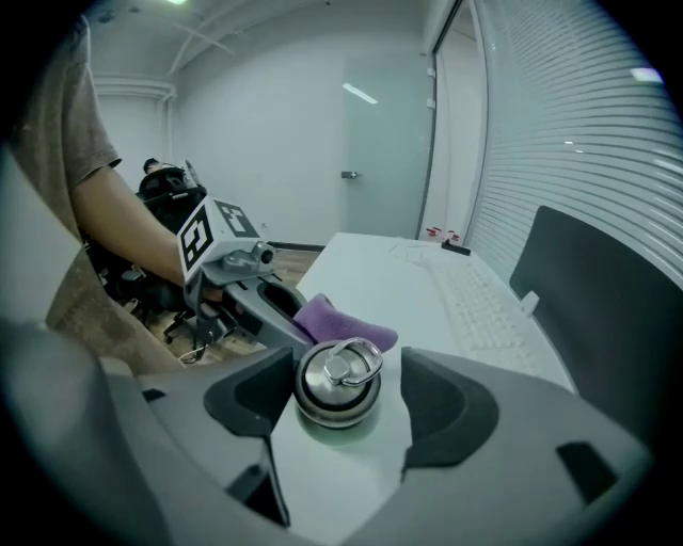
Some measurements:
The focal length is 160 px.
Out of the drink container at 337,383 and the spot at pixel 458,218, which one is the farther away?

the spot at pixel 458,218

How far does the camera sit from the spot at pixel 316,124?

137.9 cm

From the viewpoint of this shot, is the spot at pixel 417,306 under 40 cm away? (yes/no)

yes

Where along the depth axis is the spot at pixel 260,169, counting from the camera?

172.2 cm

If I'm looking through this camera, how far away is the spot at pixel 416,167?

135.6 cm

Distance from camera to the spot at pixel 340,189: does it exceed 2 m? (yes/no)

no

